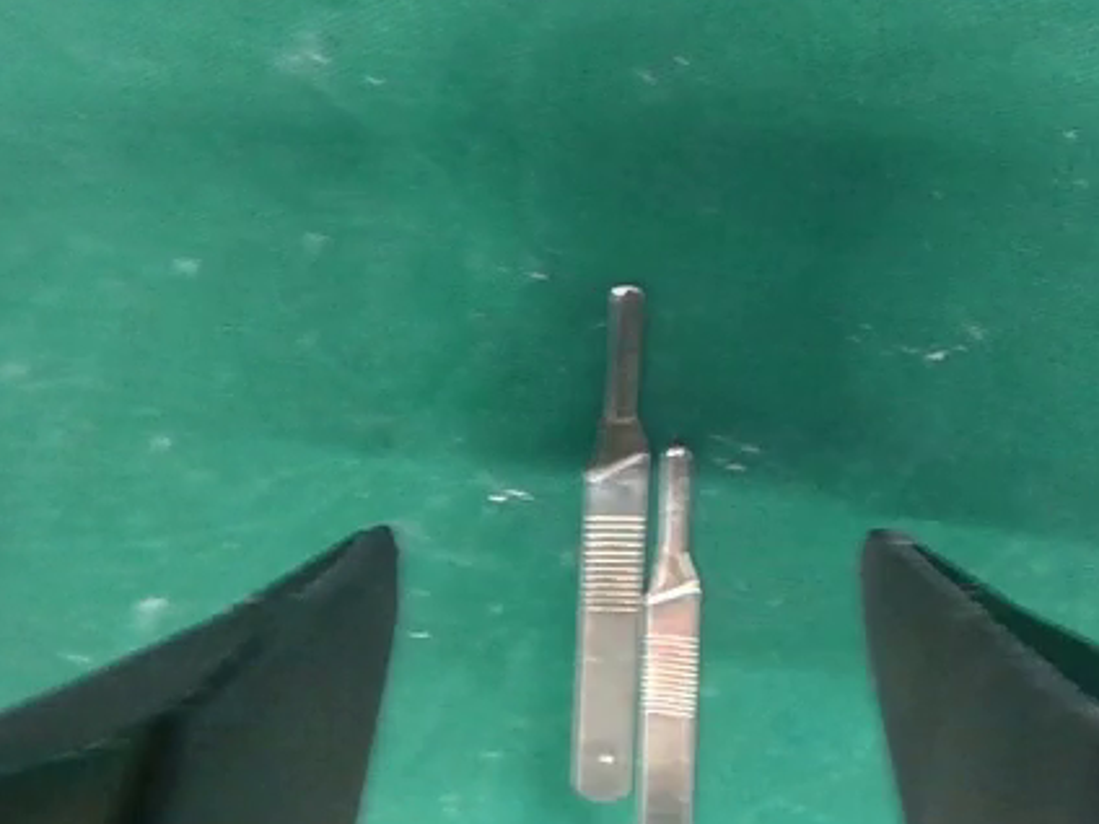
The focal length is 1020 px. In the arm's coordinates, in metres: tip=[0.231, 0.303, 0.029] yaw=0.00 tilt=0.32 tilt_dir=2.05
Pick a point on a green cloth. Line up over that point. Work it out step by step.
Green cloth: pixel (239, 138)
Going straight down, the gripper lands at: (644, 489)
Error right in the image ≈ -0.052 m
Error up in the image ≈ 0.057 m
Image right, in the arm's axes = (cos(yaw), sin(yaw)) = (cos(0.00), sin(0.00)) = (1.000, 0.000)
Image up, in the arm's axes = (-sin(yaw), cos(yaw)) = (0.000, 1.000)
Move = error right * image right + error up * image up = -0.052 * (1.000, 0.000) + 0.057 * (0.000, 1.000) = (-0.052, 0.057) m
New position = tip + move = (0.231, 0.303) + (-0.052, 0.057) = (0.179, 0.360) m
Distance to move = sqrt((-0.052)^2 + 0.057^2) = 0.077 m
Lined up to begin with (within 0.02 m)? 0.077 >= 0.02, so no
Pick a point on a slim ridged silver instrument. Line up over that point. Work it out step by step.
Slim ridged silver instrument: pixel (620, 470)
Going straight down, the gripper lands at: (644, 489)
Error right in the image ≈ -0.004 m
Error up in the image ≈ 0.004 m
Image right, in the arm's axes = (cos(yaw), sin(yaw)) = (cos(0.00), sin(0.00)) = (1.000, 0.000)
Image up, in the arm's axes = (-sin(yaw), cos(yaw)) = (0.000, 1.000)
Move = error right * image right + error up * image up = -0.004 * (1.000, 0.000) + 0.004 * (0.000, 1.000) = (-0.004, 0.004) m
New position = tip + move = (0.231, 0.303) + (-0.004, 0.004) = (0.227, 0.307) m
Distance to move = sqrt((-0.004)^2 + 0.004^2) = 0.006 m
Lined up to begin with (within 0.02 m)? 0.006 < 0.02, so yes
